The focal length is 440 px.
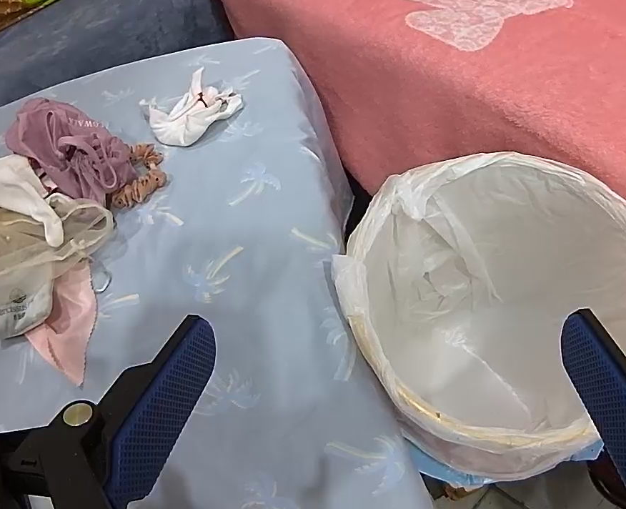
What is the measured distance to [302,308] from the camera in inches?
11.83

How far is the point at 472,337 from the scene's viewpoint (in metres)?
0.48

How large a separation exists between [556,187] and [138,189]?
370 millimetres

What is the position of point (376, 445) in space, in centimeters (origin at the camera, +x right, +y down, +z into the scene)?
(3.3, 11.3, 24.1)

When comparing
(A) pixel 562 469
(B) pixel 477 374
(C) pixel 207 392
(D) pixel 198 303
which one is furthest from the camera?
(A) pixel 562 469

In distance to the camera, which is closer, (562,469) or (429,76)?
(429,76)

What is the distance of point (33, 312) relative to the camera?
0.29 m

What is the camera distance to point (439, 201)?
36.1 centimetres

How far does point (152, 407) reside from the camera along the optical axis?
0.282 feet

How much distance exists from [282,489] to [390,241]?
0.655ft

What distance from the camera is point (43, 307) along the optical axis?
11.31 inches

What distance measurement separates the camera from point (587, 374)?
3.44 inches

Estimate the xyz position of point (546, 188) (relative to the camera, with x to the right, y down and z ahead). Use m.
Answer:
(0.204, -0.055, 0.348)

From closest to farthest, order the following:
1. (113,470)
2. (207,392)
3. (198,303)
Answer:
(113,470)
(207,392)
(198,303)

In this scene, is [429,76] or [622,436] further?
[429,76]

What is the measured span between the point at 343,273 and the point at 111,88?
17.04 inches

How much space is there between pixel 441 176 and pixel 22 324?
1.179ft

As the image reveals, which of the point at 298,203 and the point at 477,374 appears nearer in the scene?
the point at 298,203

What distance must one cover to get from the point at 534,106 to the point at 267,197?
0.837 ft

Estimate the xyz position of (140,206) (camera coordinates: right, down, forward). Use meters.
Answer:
(-0.158, -0.039, 0.380)

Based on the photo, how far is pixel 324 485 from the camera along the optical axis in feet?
0.76

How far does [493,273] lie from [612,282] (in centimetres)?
14.3

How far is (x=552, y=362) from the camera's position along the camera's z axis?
1.364 feet
